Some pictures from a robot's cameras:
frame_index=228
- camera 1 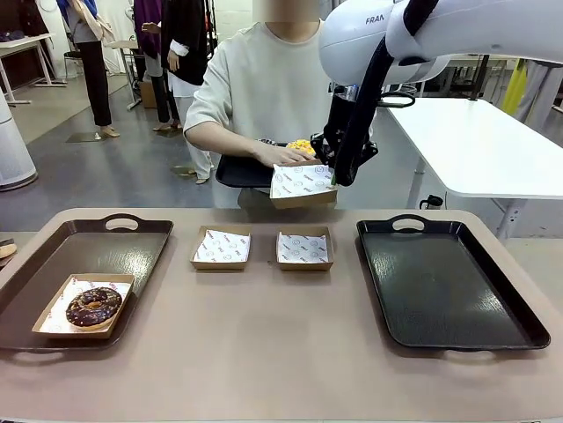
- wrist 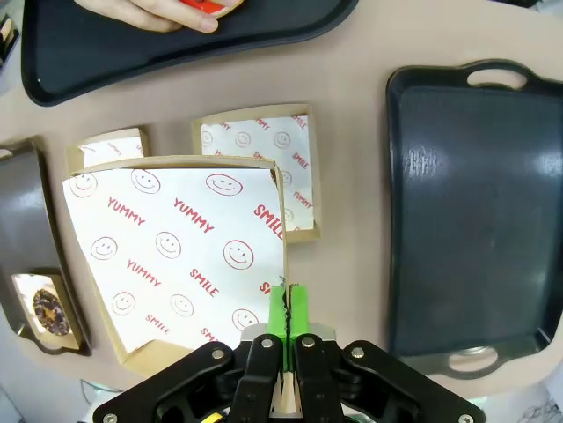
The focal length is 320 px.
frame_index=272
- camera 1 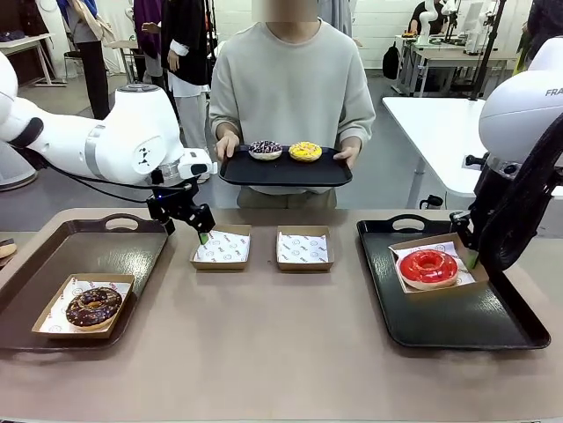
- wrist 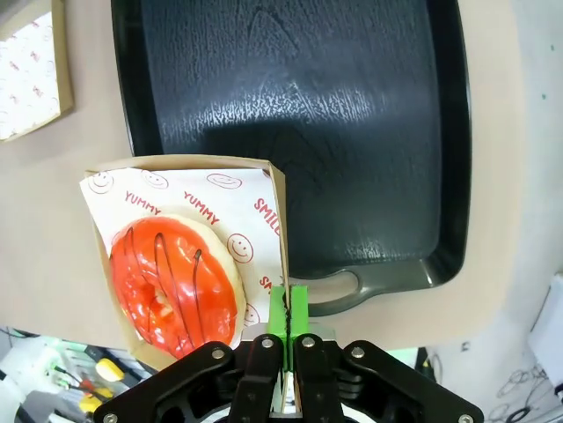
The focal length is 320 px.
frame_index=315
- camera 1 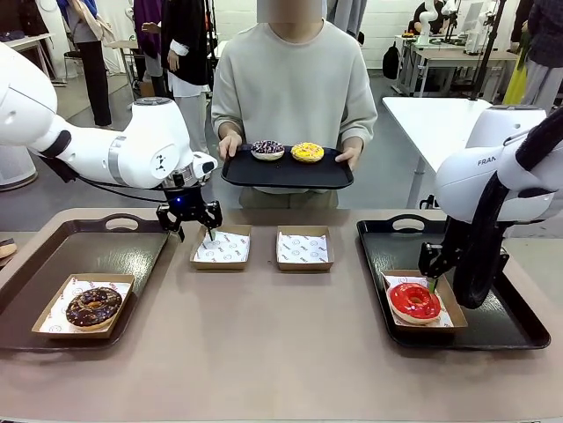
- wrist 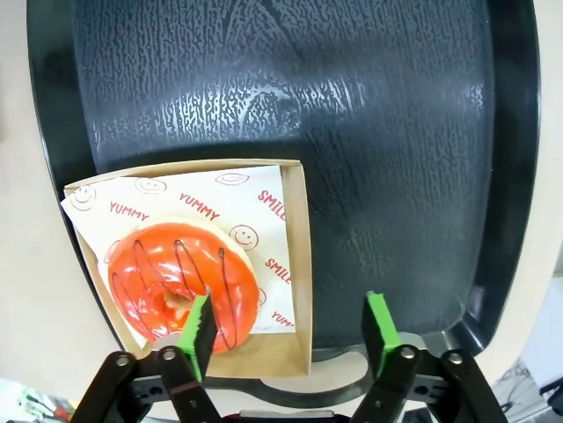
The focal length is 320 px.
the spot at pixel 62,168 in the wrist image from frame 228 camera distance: 400 mm
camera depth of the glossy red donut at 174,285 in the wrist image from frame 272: 146 mm
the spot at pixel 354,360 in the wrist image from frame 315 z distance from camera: 230 mm
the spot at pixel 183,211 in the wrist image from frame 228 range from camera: 152 mm
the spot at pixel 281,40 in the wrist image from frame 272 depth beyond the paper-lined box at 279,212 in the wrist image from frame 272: 87 mm
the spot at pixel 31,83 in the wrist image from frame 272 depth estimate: 264 mm
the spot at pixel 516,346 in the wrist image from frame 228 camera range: 369 mm
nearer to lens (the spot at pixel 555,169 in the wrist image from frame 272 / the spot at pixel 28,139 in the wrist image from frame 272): The spot at pixel 28,139 in the wrist image from frame 272
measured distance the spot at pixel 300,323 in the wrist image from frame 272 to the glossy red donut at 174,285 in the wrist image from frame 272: 66 mm
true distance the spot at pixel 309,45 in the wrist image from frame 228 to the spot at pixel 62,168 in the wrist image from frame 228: 389 mm
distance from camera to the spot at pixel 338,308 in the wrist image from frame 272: 284 mm
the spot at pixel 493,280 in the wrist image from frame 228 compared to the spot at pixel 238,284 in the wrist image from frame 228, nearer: The spot at pixel 238,284 in the wrist image from frame 228
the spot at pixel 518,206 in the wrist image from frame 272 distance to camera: 267 mm
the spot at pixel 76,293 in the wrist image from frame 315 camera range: 226 mm
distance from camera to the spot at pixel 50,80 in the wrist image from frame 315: 137 mm
